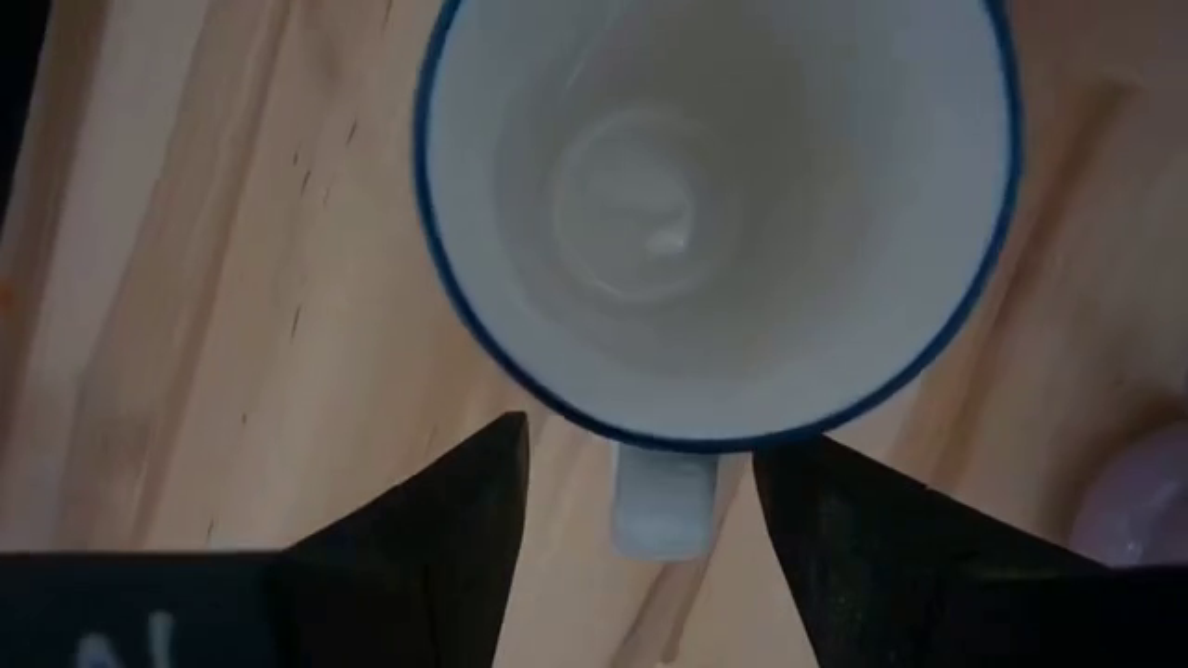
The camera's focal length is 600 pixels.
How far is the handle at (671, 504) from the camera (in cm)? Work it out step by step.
Physical span ~ 1.7 cm
Edges: (613, 500), (713, 508)
Apparent span = sqrt((713 - 613)**2 + (508 - 500)**2) = 100 px
Depth = focal length * physical span / apparent span = 600 * 1.7 / 100 = 10.2 cm
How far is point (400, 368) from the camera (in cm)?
19.2
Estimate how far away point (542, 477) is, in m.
0.198
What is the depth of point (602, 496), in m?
0.199
